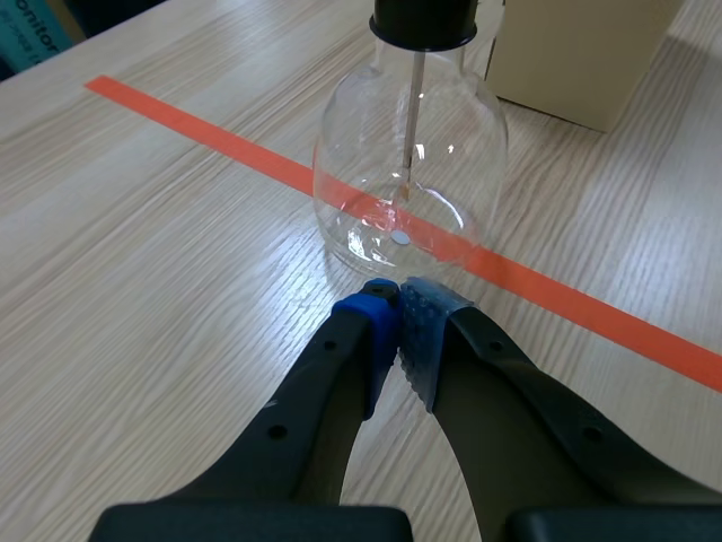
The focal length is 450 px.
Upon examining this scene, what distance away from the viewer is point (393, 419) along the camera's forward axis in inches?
7.69

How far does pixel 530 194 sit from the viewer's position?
27.5cm

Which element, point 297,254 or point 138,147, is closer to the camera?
point 297,254

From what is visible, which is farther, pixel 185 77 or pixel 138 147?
pixel 185 77

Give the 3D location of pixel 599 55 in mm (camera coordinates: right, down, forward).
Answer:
(148, -142, 278)

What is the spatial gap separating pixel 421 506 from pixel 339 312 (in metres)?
0.106

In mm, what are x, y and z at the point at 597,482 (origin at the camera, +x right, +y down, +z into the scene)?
(32, 28, 61)

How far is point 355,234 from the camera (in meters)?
0.209

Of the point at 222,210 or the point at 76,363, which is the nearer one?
the point at 76,363

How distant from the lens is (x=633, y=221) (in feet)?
0.858

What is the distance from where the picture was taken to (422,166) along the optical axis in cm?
18.6

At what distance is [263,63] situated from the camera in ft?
1.198

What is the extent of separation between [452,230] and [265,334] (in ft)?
0.345

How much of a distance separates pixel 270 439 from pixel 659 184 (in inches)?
11.92

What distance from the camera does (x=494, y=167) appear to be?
8.06 inches

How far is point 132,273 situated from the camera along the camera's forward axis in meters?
0.243

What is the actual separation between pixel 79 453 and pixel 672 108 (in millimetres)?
427
